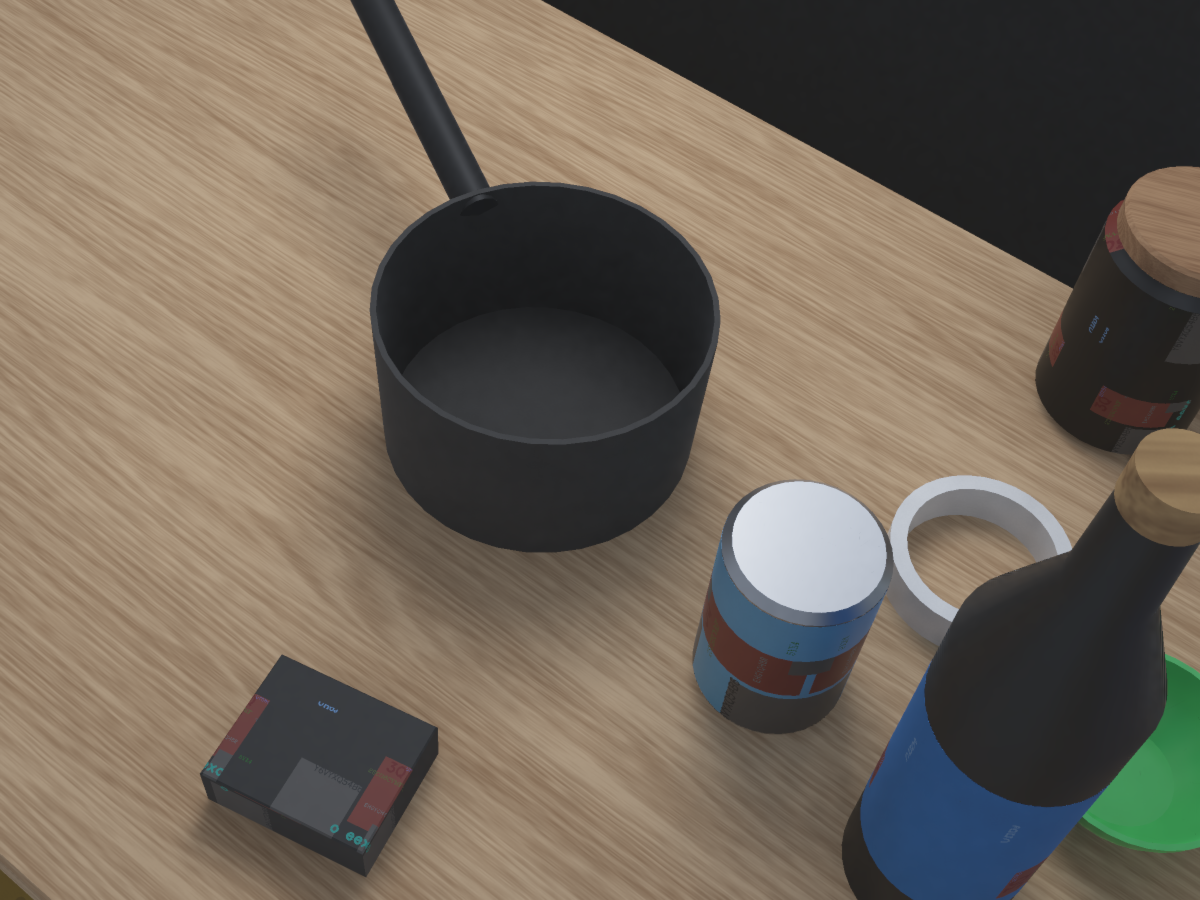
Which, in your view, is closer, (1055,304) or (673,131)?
(1055,304)

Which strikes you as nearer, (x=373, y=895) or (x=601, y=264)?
(x=373, y=895)

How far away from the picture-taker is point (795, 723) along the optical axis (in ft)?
2.245

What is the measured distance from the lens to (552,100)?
0.950m

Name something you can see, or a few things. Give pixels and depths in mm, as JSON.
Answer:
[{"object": "can", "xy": [789, 604], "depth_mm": 611}, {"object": "box", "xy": [321, 764], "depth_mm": 641}]

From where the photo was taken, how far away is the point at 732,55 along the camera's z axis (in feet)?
4.084

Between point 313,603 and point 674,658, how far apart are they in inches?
6.97

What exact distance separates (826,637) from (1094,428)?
0.262 metres

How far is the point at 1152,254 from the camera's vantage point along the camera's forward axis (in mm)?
709

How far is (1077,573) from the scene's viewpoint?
1.516 ft

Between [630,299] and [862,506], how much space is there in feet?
0.730

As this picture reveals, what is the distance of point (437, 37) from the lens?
0.979 m

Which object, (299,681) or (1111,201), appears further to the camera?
(1111,201)

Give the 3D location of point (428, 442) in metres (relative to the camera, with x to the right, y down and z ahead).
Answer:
(-0.081, -0.004, 0.701)

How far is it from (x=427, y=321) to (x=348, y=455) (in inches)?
3.43

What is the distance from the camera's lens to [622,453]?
69.0 cm

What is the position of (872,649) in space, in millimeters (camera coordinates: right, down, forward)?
(134, 98, 727)

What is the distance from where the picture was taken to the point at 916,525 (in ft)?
2.532
